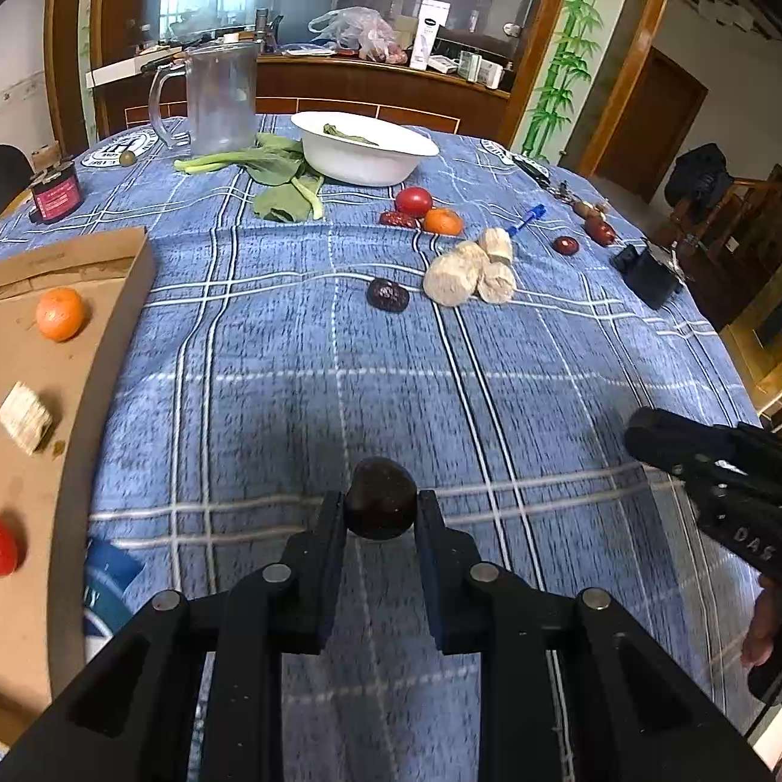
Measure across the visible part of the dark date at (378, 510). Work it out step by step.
Physical size ≈ 2.7 cm
Edges: (369, 539), (395, 462)
Size in pixels = √((395 - 369)² + (539 - 462)²) = 81 px
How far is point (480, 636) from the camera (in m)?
0.063
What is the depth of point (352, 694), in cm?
11.6
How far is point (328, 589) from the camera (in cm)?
7.6
